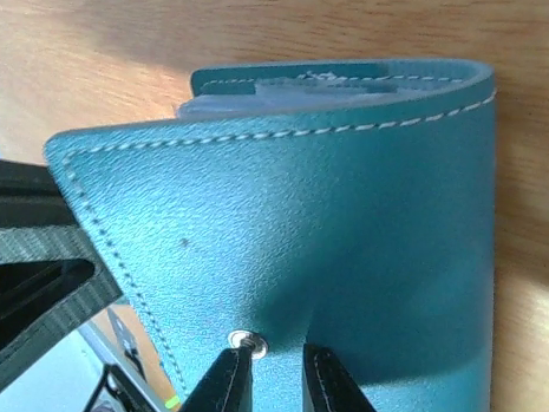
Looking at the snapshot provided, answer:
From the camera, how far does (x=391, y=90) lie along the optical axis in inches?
3.07

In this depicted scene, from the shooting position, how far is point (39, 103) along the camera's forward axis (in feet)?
0.93

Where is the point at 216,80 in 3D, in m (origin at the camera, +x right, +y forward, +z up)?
(-0.013, 0.104, 0.028)

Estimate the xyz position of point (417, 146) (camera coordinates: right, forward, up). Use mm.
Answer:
(20, 66, 8)

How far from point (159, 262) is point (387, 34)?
0.193 feet

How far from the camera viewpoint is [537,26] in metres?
0.06

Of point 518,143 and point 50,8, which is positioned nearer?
point 518,143

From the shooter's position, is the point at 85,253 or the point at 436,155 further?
the point at 85,253

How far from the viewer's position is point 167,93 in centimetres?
15.3

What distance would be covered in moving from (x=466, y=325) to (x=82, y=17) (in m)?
0.17

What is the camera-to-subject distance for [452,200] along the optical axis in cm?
7.1

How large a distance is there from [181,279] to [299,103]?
0.04m

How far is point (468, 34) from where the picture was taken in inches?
2.80

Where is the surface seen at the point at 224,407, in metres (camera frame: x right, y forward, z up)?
(-0.007, 0.068, -0.030)

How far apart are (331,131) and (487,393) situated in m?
0.07

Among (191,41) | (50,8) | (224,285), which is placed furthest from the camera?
(50,8)

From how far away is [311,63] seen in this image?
90 mm

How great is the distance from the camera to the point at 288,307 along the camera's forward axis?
8.7cm

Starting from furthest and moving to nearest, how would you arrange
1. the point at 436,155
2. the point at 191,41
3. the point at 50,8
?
the point at 50,8, the point at 191,41, the point at 436,155

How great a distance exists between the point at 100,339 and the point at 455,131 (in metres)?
0.58

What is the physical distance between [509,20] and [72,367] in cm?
84.9

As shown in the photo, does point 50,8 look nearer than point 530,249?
No

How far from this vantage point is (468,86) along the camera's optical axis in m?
0.06
